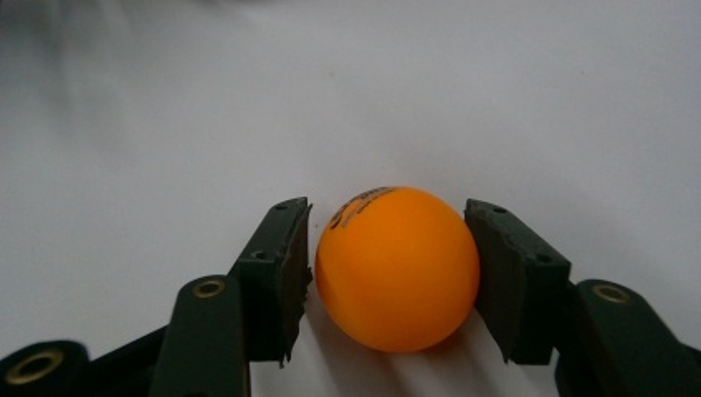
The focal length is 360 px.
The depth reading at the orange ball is 6.3 cm.
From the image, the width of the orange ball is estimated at 3.3 cm.
